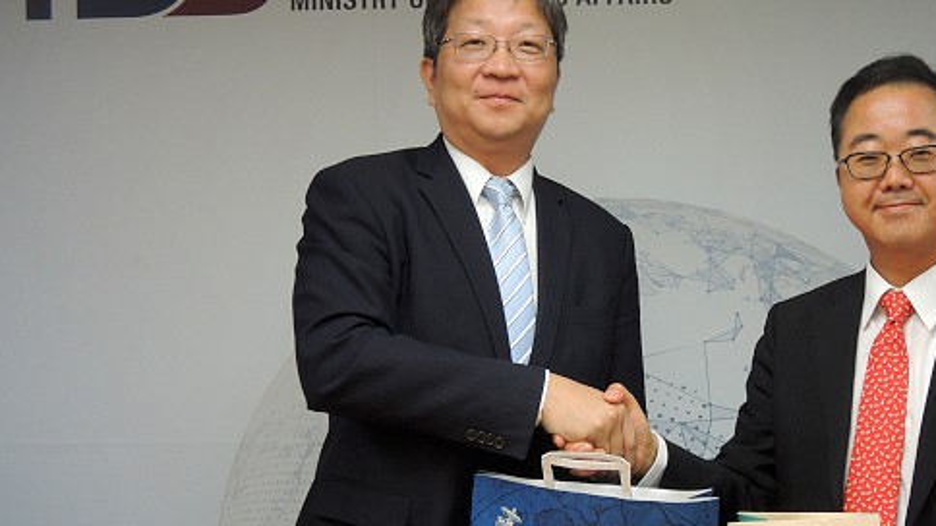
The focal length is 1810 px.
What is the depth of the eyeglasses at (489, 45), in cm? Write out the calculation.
Edge pixels: (440, 48), (555, 48)
Physical span ≈ 14.7 cm
Span in pixels = 555 − 440 = 115 px
Distance from the camera = focal length × physical span ÷ span in pixels = 1810 × 14.7 ÷ 115 = 231.4 cm
